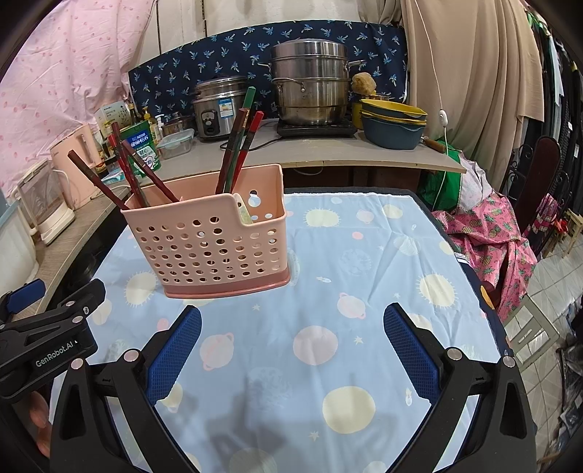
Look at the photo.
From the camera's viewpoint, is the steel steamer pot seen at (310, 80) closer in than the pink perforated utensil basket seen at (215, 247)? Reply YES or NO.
NO

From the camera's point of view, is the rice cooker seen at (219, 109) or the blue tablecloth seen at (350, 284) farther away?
the rice cooker

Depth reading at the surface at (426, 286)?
278 millimeters

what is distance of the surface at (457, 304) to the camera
246 millimeters

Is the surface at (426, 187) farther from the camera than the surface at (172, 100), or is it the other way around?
the surface at (172, 100)

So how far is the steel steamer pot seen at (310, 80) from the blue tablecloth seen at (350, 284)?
645 millimeters

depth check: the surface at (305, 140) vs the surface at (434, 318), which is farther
the surface at (305, 140)

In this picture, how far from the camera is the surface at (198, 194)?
257 millimeters

